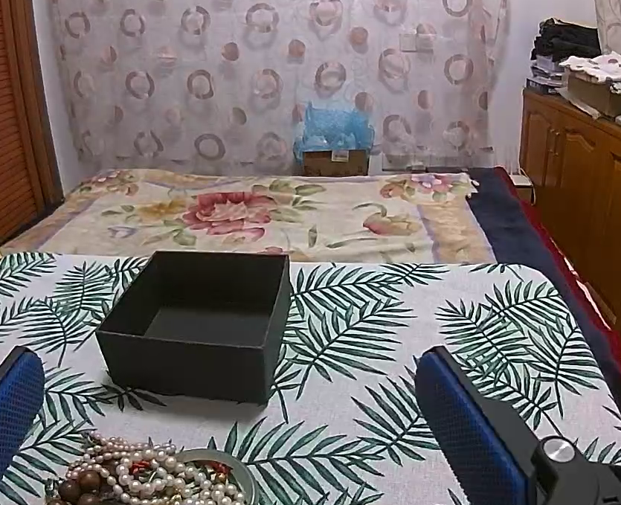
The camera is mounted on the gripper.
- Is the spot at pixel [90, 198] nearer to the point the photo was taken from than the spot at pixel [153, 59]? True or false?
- True.
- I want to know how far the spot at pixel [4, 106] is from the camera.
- 112 centimeters.
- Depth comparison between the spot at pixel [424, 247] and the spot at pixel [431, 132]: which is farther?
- The spot at pixel [431, 132].
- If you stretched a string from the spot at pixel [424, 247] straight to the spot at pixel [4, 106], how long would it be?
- 128 centimeters.
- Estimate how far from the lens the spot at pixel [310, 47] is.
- 203 centimeters.
